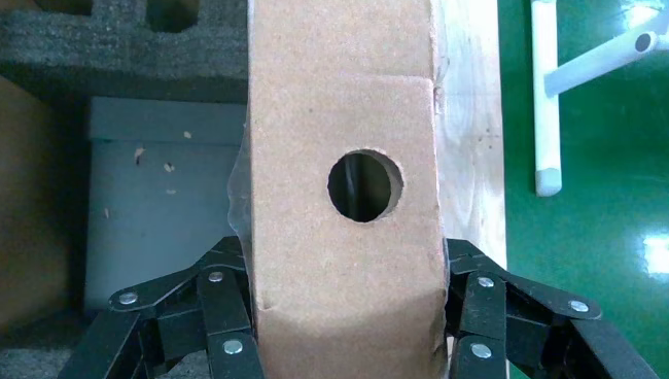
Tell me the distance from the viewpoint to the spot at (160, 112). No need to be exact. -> 41 cm
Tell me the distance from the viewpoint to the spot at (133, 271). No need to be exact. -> 41 cm
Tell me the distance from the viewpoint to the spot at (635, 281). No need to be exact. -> 128 cm
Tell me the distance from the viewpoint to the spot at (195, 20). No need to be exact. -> 41 cm
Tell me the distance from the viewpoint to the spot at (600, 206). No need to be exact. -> 126 cm
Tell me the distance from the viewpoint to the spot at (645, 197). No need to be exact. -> 129 cm
